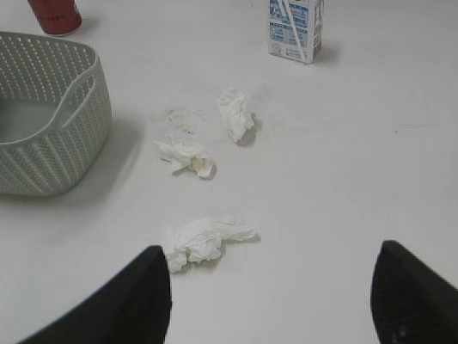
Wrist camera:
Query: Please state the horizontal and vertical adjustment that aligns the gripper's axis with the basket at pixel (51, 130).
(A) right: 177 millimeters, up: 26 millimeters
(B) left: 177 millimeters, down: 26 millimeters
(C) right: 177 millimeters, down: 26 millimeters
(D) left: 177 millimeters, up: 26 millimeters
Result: B
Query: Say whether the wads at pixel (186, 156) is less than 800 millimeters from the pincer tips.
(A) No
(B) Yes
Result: B
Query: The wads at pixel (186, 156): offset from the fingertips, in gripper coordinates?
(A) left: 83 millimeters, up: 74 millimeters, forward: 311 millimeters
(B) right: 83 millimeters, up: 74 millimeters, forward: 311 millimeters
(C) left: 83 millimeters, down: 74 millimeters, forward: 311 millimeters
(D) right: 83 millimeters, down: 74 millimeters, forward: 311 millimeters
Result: C
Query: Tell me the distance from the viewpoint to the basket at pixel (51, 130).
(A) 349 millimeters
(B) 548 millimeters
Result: A
